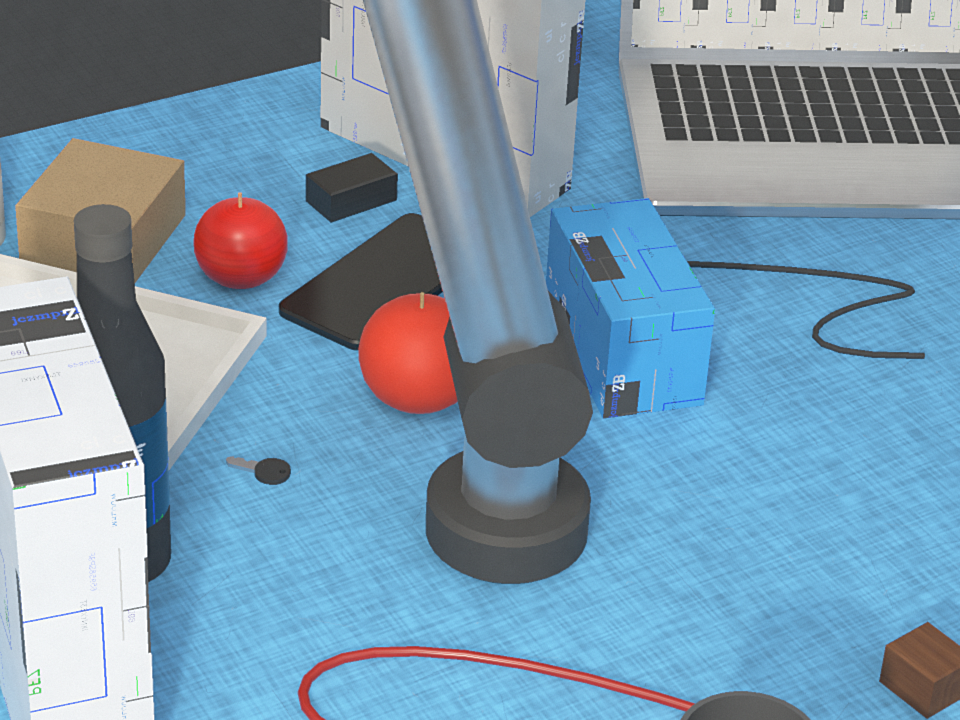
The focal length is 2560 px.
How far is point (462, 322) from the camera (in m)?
1.394
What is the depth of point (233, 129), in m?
1.872
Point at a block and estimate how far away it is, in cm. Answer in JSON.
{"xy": [923, 669], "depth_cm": 138.9}
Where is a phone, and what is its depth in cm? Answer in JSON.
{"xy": [365, 282], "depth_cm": 170.4}
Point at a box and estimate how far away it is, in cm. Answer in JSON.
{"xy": [630, 307], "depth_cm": 157.5}
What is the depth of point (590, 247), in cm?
162.7
